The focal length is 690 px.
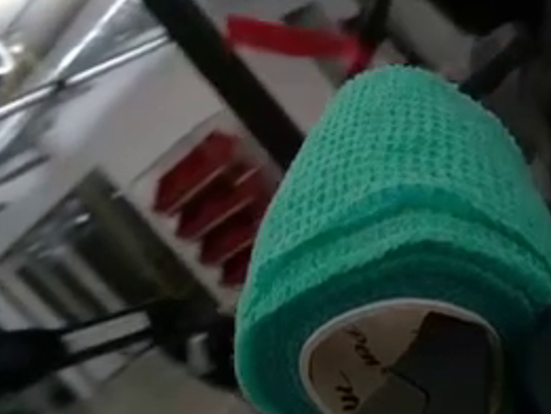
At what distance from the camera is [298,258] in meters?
0.10

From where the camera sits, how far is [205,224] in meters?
5.72

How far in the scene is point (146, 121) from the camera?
18.361 feet

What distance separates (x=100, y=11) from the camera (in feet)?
16.62

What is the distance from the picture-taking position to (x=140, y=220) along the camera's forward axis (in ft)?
19.04

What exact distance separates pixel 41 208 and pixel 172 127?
1.23 metres

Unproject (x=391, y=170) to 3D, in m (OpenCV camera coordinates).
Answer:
(0.017, -0.005, 0.098)

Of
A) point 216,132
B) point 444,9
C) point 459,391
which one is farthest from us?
point 216,132

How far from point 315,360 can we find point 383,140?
0.113ft

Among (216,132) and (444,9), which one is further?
(216,132)

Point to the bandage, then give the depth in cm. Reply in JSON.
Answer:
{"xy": [402, 241], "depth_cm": 8.9}

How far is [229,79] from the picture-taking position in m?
0.67

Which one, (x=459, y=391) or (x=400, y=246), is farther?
(x=400, y=246)

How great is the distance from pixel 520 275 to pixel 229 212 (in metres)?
5.57

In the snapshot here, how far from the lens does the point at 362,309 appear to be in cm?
9.4

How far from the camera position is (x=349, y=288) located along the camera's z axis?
0.09 meters

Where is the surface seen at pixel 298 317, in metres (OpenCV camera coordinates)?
(0.004, 0.016, 0.098)

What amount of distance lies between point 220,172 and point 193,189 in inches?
10.43
